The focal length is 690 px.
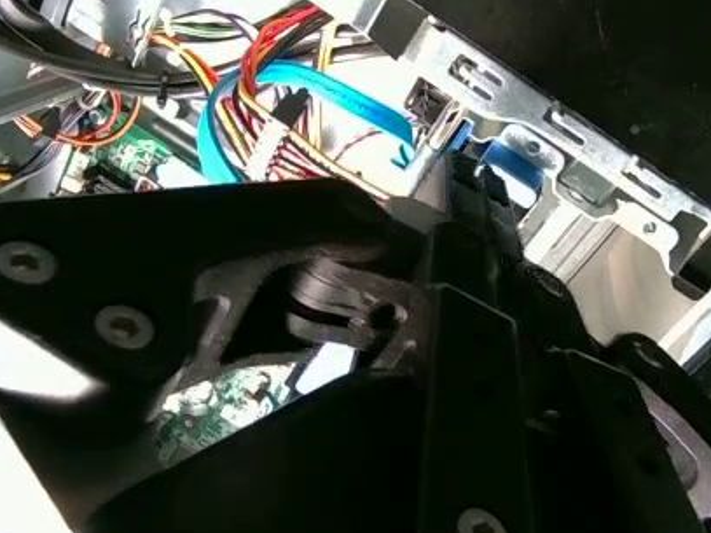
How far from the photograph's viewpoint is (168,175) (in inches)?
14.07

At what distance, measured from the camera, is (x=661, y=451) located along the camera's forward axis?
8.7 centimetres

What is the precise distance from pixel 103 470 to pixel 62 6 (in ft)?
1.069

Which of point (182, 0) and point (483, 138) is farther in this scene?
point (182, 0)

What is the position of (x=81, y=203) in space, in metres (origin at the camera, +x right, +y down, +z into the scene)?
(-0.034, -0.008, 0.089)

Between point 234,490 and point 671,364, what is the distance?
88 mm

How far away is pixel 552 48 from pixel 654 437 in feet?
0.281

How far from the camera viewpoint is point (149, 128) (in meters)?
0.359

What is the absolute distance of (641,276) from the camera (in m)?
0.258

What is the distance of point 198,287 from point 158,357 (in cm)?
1.6

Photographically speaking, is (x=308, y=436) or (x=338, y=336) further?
(x=338, y=336)

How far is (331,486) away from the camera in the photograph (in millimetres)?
73

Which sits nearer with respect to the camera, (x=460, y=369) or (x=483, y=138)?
(x=460, y=369)

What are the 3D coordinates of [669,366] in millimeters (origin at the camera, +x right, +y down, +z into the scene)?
(57, 18, 122)

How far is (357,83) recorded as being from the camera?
32.8 centimetres

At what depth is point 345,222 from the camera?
11.0 centimetres

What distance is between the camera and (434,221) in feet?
0.421

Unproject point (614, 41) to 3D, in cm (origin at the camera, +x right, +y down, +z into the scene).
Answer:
(5.3, -4.7, 13.7)

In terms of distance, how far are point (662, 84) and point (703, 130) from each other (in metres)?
0.013

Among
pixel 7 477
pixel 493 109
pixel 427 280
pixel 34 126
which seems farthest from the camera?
pixel 34 126

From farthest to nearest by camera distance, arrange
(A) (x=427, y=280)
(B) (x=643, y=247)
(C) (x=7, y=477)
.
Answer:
(B) (x=643, y=247) > (A) (x=427, y=280) > (C) (x=7, y=477)

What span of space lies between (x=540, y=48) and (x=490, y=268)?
0.053 metres

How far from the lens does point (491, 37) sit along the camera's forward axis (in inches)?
5.62
